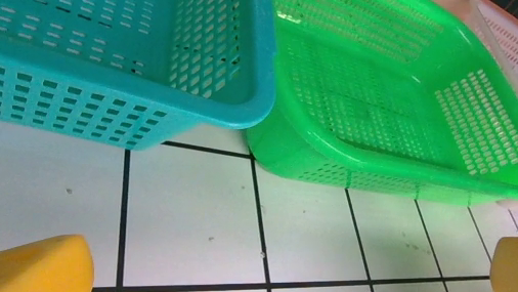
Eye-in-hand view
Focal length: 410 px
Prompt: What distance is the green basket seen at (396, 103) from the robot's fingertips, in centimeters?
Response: 44.0 centimeters

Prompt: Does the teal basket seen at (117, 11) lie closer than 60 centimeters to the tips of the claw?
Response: yep

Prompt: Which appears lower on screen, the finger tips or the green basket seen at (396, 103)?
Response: the finger tips

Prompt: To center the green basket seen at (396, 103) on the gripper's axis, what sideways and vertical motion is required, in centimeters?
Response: 13.7 centimeters to the right, 14.9 centimeters down

